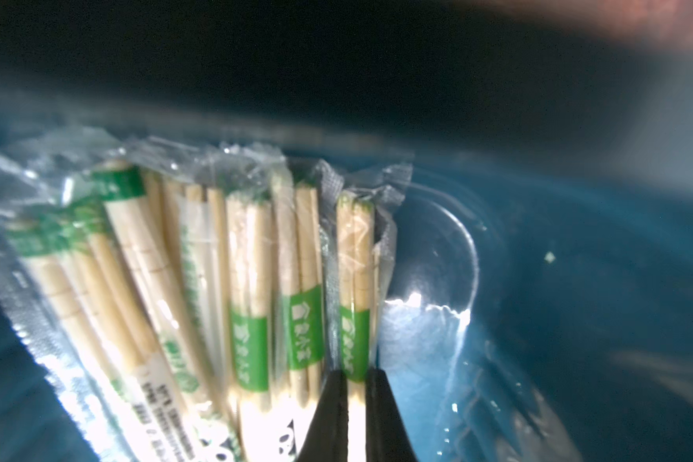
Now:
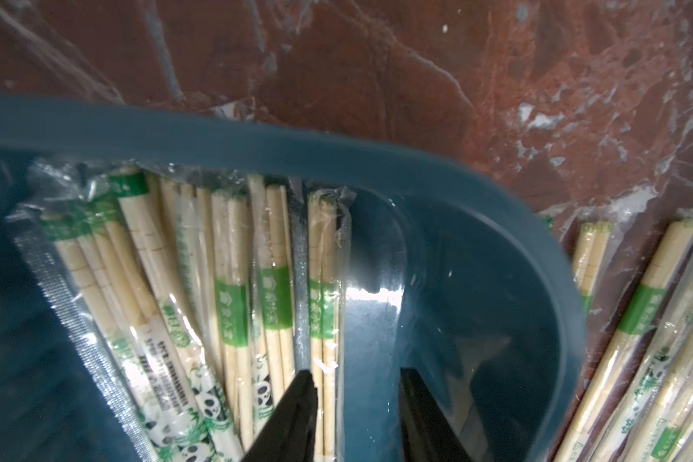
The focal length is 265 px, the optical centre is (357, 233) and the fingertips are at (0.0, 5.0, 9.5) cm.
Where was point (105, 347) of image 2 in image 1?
[93, 390]
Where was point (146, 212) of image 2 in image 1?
[142, 221]
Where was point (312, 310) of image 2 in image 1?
[345, 344]
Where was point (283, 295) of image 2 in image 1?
[315, 323]
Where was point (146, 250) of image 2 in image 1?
[141, 271]
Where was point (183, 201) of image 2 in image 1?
[189, 207]
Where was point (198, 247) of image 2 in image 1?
[209, 266]
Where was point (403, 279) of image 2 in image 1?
[470, 303]
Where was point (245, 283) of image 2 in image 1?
[267, 315]
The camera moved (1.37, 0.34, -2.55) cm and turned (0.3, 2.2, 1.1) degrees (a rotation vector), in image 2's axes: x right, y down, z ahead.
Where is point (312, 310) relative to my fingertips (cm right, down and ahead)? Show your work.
Match in image 1: (345, 344)
Lens distortion: small
With the camera's turn undone = (345, 344) rotated by (-0.3, -2.2, -1.1) degrees = (337, 346)
Parallax in y = 346 - 310 = 36 px
Pixels from centre = 346 - 233 = 113 px
Depth = (focal length * move down - pixels from centre * move ahead) / parallax = (265 * 0.34 - 113 * (-2.55)) / 36 = (90.1 - (-288.15)) / 36 = 378.25 / 36 = 10.5 cm
Right of the camera ~ -1.8 cm
Down from the camera ~ 2.8 cm
Offset = (right, down, depth) - fingertips = (-1.8, 2.8, 10.5) - (0.0, 5.0, 9.5) = (-1.8, -2.2, 1.0) cm
Between the fingers? no
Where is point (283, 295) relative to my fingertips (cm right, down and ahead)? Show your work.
Match in image 1: (315, 323)
Lens distortion: small
With the camera's turn undone = (315, 323) rotated by (-0.3, -2.2, -1.1) degrees = (306, 326)
Parallax in y = 326 - 295 = 31 px
Pixels from centre = 326 - 233 = 93 px
Depth = (focal length * move down - pixels from centre * move ahead) / parallax = (265 * 0.34 - 93 * (-2.55)) / 31 = (90.1 - (-237.15)) / 31 = 327.25 / 31 = 10.6 cm
Right of the camera ~ -2.9 cm
Down from the camera ~ 2.3 cm
Offset = (right, down, depth) - fingertips = (-2.9, 2.3, 10.6) - (0.0, 5.0, 9.5) = (-2.9, -2.7, 1.1) cm
Between the fingers? no
